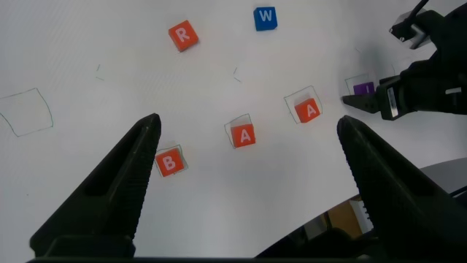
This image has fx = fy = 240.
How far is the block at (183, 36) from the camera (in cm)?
30.7
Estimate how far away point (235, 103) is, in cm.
35.2
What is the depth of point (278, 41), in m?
0.370
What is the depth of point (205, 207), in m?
0.342
